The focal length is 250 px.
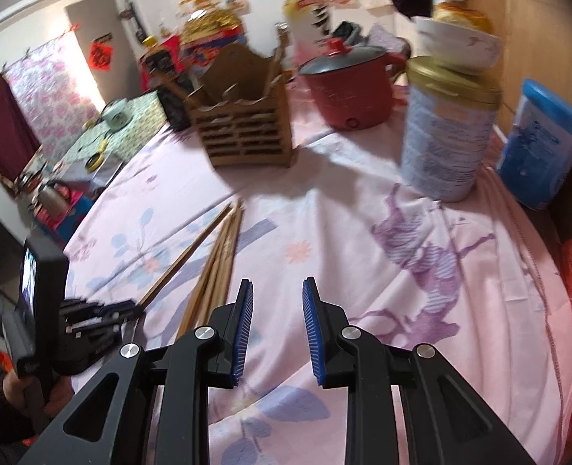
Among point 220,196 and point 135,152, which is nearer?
point 220,196

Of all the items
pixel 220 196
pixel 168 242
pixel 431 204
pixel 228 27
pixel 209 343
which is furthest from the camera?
pixel 228 27

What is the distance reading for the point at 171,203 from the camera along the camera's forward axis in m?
0.376

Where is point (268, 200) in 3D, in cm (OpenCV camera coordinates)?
(-2.4, -4.4, 34.3)

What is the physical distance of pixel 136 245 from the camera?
0.331 m

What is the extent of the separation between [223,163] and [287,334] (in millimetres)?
298

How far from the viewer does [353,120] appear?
38.4 centimetres

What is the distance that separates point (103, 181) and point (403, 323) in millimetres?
1656

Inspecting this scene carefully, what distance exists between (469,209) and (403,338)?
199 millimetres

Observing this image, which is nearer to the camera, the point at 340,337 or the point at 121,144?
the point at 340,337

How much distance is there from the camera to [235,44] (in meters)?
0.284

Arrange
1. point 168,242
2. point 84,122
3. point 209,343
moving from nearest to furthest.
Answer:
point 209,343 → point 168,242 → point 84,122

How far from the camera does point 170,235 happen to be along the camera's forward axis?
0.332 m

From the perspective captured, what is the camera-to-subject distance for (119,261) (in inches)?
12.45

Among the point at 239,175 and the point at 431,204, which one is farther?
the point at 239,175

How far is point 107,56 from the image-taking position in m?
1.698

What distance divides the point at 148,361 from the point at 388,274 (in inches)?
9.42

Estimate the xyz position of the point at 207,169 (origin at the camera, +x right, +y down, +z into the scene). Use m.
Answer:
(-0.140, -0.113, 0.418)

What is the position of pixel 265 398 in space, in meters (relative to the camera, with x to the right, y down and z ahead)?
(-0.018, 0.152, 0.188)

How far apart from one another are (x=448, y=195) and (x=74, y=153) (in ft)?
7.924

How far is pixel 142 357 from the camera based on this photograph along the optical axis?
0.064 meters

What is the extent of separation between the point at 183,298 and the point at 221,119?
0.254m

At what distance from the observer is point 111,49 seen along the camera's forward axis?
1.705 m
